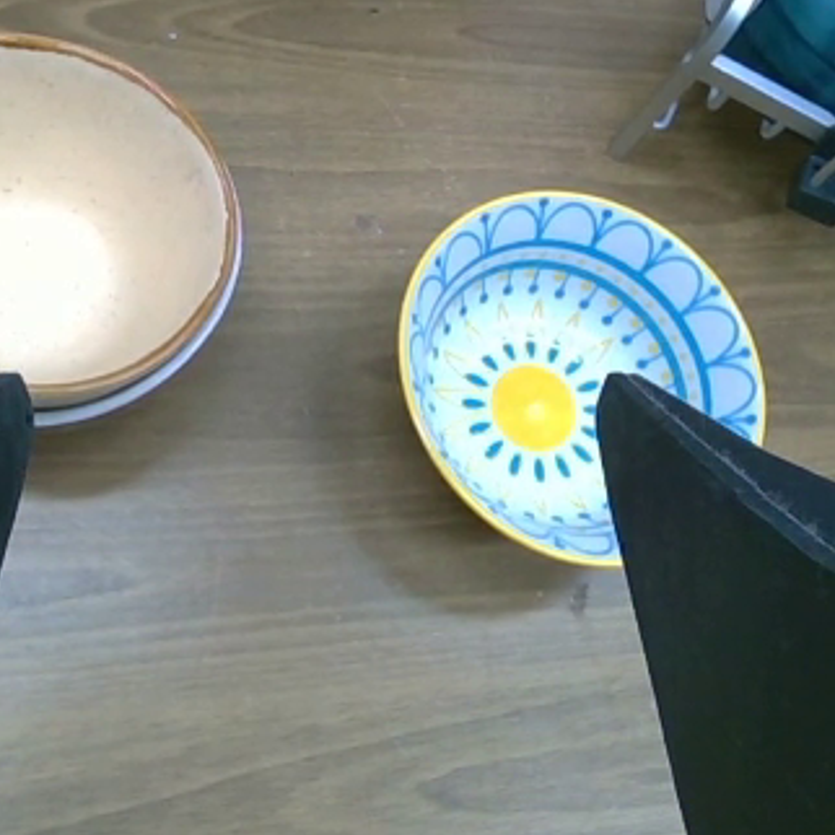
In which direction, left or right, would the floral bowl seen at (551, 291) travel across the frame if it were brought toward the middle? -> left
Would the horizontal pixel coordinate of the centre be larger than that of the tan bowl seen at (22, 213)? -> yes
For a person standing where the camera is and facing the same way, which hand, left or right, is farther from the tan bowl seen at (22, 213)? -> right
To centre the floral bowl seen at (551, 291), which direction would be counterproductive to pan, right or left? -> left
